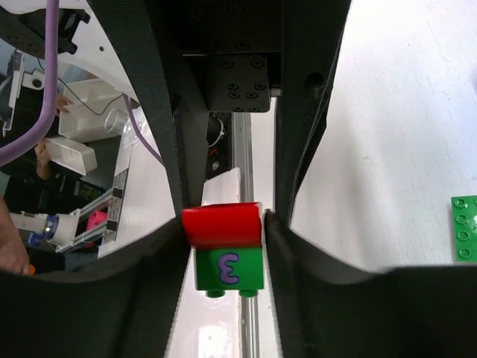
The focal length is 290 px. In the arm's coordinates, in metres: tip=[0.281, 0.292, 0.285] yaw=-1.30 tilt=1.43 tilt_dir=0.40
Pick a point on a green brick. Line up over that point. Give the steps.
Green brick: at (242, 276)
Where the gripper would land: (394, 282)
Offset right in the picture ≈ 0.008 m (as if seen from straight overhead; perspective puts the point's pixel left of the landing spot)
Offset up in the picture ≈ -0.030 m (as if seen from straight overhead; perspective puts the point's pixel above the landing spot)
Picture right, in the arm's axes = (cos(yaw), sin(yaw)) = (cos(-1.30), sin(-1.30)) = (0.267, -0.964)
Picture up, in the arm's axes = (-sin(yaw), cos(yaw)) = (0.964, 0.267)
Move = offset right · picture right + offset up · picture up = 0.008 · (0.267, -0.964) + (-0.030) · (0.964, 0.267) = (-0.027, -0.016) m
Target = tip + move = (0.281, 0.292) + (-0.027, -0.016) = (0.254, 0.276) m
Length of the move = √((-0.027)² + (-0.016)²) = 0.031 m
Already lined up (within 0.02 m)? 0.031 ≥ 0.02, so no
